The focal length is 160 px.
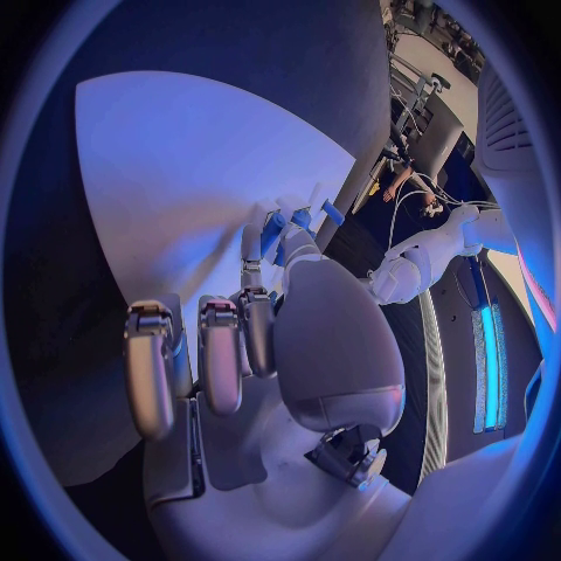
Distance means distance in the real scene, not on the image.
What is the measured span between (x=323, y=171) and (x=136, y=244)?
205mm

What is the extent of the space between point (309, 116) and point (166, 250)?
0.435 ft

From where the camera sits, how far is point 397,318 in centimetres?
159.2

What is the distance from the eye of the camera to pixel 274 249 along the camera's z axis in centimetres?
17.1

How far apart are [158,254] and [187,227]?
0.072 feet

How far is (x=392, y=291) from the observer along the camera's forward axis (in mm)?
302

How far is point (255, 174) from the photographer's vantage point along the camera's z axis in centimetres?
10.3

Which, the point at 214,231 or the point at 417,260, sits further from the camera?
the point at 417,260

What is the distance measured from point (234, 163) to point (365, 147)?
0.353 m

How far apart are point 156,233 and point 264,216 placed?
8.3 centimetres

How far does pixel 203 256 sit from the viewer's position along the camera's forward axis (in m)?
0.113

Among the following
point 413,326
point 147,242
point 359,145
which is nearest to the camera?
point 147,242

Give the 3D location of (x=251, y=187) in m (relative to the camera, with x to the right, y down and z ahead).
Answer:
(-0.018, -0.055, 0.109)

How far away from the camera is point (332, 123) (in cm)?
13.0

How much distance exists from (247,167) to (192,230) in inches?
1.90

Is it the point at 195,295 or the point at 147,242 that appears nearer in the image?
the point at 147,242

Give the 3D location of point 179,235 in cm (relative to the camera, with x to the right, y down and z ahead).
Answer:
(-5.8, -2.1, 8.3)

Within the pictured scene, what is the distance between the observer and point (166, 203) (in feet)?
0.212

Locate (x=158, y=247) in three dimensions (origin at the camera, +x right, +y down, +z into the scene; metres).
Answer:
(-0.067, -0.015, 0.074)

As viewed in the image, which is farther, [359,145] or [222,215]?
[359,145]

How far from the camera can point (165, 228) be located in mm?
72

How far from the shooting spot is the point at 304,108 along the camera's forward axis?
0.300 feet

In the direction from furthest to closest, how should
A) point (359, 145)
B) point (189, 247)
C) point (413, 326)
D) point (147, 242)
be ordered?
1. point (413, 326)
2. point (359, 145)
3. point (189, 247)
4. point (147, 242)
